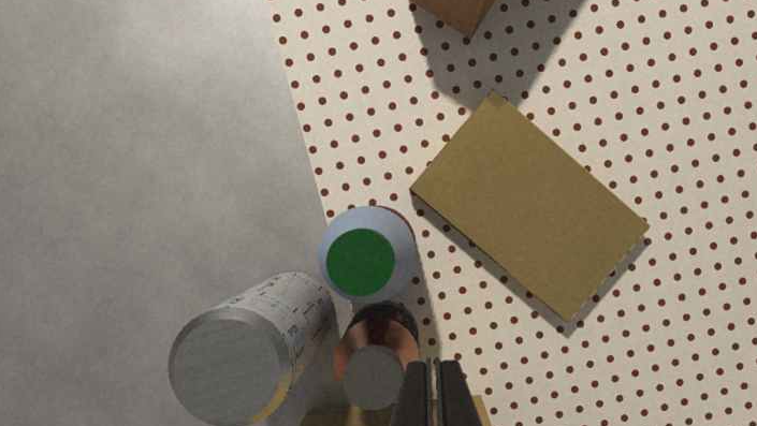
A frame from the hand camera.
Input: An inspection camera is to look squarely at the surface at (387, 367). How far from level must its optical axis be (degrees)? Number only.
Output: 90
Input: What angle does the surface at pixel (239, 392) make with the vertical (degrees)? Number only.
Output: 90
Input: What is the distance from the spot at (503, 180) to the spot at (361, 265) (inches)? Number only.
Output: 5
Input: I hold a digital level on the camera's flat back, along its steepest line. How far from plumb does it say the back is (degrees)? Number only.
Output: 86
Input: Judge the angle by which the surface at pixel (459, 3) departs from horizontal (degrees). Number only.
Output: 90
